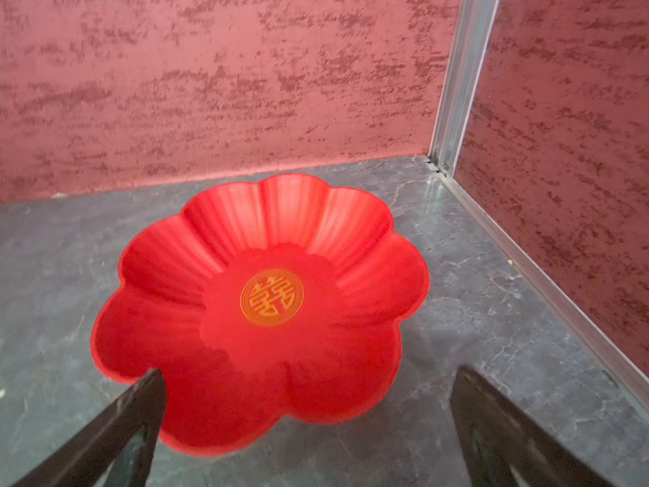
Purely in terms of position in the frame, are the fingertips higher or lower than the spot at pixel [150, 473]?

higher

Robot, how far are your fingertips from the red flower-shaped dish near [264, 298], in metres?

0.184

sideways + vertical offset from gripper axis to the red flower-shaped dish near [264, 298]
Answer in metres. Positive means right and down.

(-0.035, 0.097)

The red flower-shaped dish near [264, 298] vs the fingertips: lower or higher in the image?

higher

